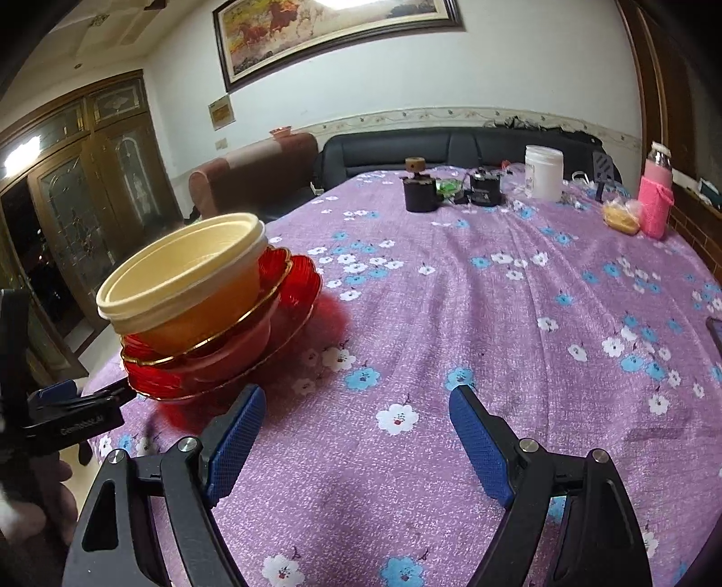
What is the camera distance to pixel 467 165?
1.246 meters

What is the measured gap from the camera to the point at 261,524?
115 mm

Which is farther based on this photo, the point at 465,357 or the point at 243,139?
the point at 243,139

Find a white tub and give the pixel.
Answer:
(544, 174)

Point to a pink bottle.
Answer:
(657, 199)

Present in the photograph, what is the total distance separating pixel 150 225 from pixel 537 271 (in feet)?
11.472

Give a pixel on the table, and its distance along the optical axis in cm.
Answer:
(587, 271), 24.4 cm

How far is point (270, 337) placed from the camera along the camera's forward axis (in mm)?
187

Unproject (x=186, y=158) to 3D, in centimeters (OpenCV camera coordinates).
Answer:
(-190.2, -170.9, 232.2)

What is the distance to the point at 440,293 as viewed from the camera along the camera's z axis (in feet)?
0.849

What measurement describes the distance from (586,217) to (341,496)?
0.562m

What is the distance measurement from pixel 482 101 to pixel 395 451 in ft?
6.035

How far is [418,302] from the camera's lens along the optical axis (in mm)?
258

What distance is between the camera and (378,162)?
4.821 ft

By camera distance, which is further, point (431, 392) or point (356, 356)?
point (356, 356)

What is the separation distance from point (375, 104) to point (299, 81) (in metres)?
0.624

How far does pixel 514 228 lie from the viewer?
0.338 meters

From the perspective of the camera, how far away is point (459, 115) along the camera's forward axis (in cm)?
129.5

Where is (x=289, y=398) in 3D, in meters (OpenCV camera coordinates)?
(-0.048, 0.063, 0.191)

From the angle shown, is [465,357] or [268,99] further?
[268,99]
